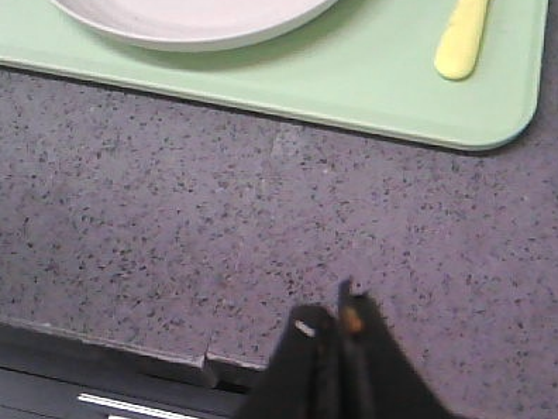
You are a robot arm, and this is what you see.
Can the camera see the tray right now? Answer yes or no.
Answer: Yes.
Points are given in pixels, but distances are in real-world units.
need distance pixel column 188, row 90 to pixel column 448, row 54
Round it.
Answer: Approximately 14 centimetres.
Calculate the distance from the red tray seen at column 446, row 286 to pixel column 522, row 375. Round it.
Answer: Red tray not found.
Estimate the distance between the camera and pixel column 102, row 162. Round it.
Answer: Approximately 37 centimetres.
